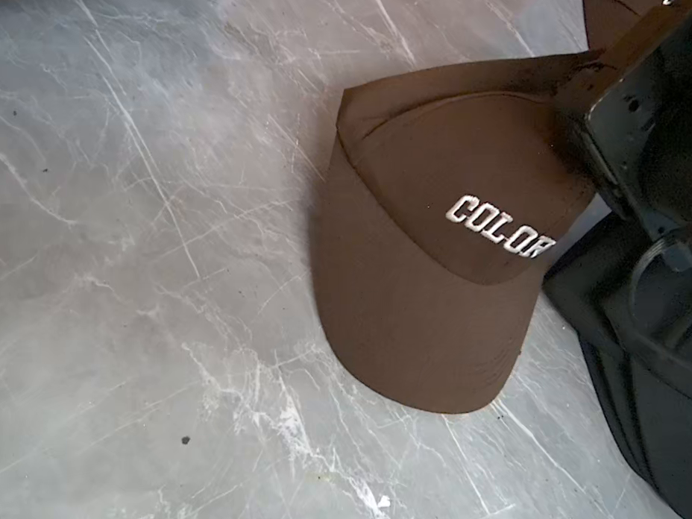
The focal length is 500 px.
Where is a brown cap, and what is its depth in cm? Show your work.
Location: (453, 190)
Edge pixels: (312, 238), (564, 232)
Span in pixels = sqrt((564 - 312)^2 + (238 - 232)^2) = 252 px
Actual span ≈ 14.0 cm
Depth = focal length * actual span / span in pixels = 500 * 14.0 / 252 = 27.8 cm
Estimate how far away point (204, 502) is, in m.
0.249
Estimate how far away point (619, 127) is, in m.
0.190
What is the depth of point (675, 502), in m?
0.346
